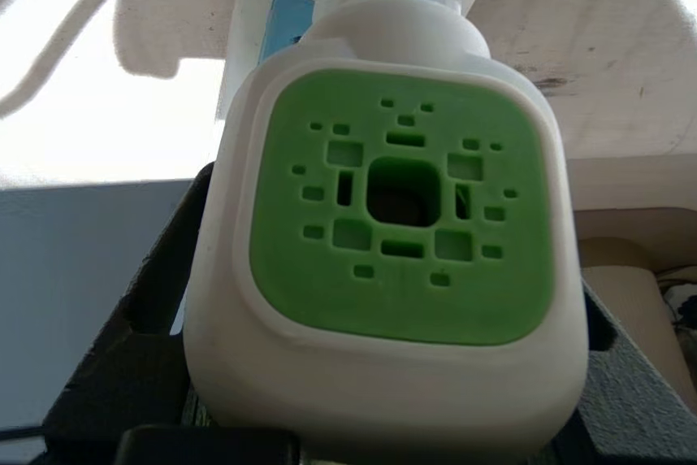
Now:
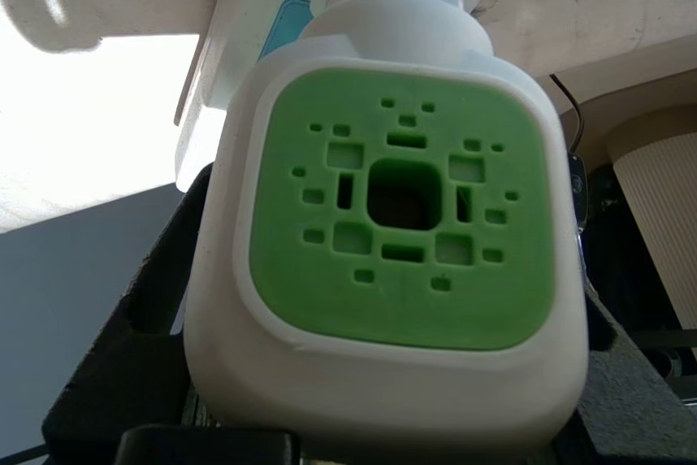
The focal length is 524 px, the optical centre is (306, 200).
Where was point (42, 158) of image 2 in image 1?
[86, 115]
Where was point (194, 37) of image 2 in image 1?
hidden
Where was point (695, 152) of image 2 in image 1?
[623, 284]
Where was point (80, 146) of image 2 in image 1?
[132, 113]
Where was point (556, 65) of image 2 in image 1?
[604, 148]
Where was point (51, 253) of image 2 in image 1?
out of view
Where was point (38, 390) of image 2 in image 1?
out of view
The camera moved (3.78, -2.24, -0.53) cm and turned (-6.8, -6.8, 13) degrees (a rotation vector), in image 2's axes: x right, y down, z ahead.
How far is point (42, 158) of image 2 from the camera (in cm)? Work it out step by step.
Match in image 1: (86, 115)
Lens distortion: small
With the camera's turn undone = (86, 115) rotated by (6.8, 6.8, -13) degrees = (132, 100)
Shift in x = 132 − 42 = 90 px
Pixels from centre = 132 − 306 = -174 px
Depth = (focal length × move right − pixels from centre × move ahead) ÷ shift = (524 × 3.78 − (-174) × (-0.53)) ÷ 90 = (1980.72 − 92.22) ÷ 90 = 1888.5 ÷ 90 = 21.0 cm
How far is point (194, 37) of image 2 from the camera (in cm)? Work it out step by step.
Match in image 1: hidden, so can't triangulate
Estimated depth ≈ 16.6 cm
